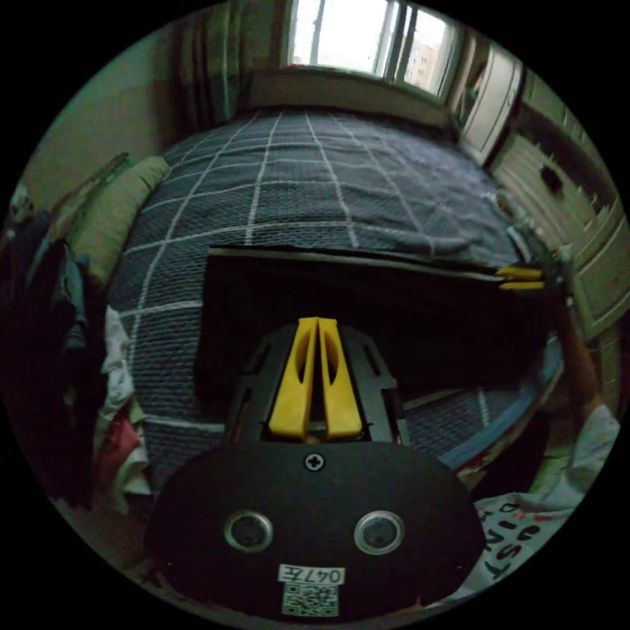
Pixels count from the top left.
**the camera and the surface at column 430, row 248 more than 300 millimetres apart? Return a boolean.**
true

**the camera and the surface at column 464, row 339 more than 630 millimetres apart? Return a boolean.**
false

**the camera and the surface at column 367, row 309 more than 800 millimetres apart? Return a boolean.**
false

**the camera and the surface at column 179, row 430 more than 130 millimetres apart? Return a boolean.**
true

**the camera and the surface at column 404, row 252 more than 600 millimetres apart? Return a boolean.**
false

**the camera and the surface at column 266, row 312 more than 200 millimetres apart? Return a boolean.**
true

